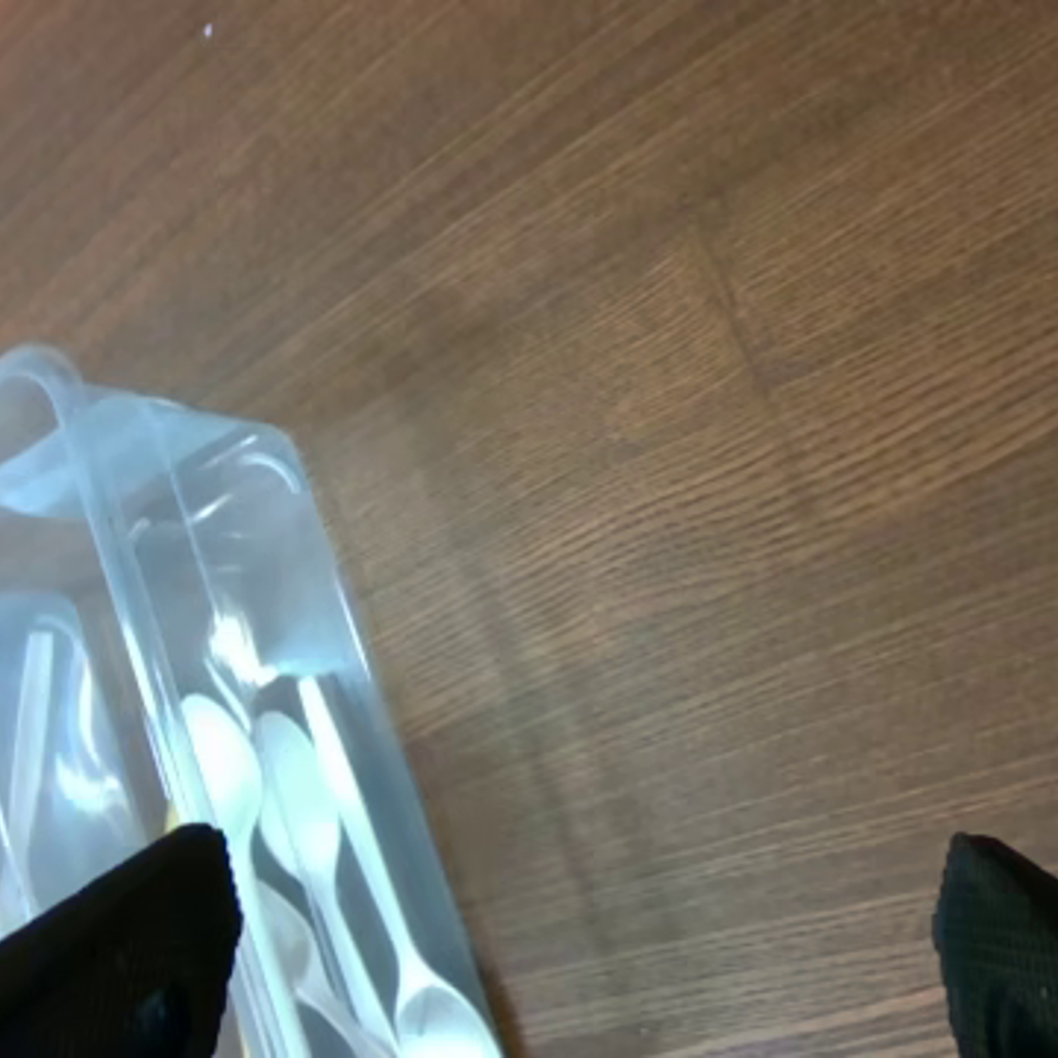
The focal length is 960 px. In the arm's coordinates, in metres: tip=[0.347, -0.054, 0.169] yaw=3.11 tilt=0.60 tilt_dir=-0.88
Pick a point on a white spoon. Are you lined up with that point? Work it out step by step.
White spoon: at (433, 1003)
Where the gripper would land if lowered straight down: (857, 660)
Error right in the image ≈ -0.131 m
Error up in the image ≈ -0.117 m
Image right, in the arm's axes = (cos(yaw), sin(yaw)) = (cos(3.11), sin(3.11)) = (-1.000, 0.032)
Image up, in the arm's axes = (-sin(yaw), cos(yaw)) = (-0.032, -1.000)
Move = error right · image right + error up · image up = -0.131 · (-1.000, 0.032) + (-0.117) · (-0.032, -1.000) = (0.135, 0.113) m
New position = tip + move = (0.347, -0.054) + (0.135, 0.113) = (0.482, 0.059) m
Distance to move = √(0.135² + 0.113²) = 0.176 m
Lined up (within 0.02 m)? 0.176 ≥ 0.02, so no
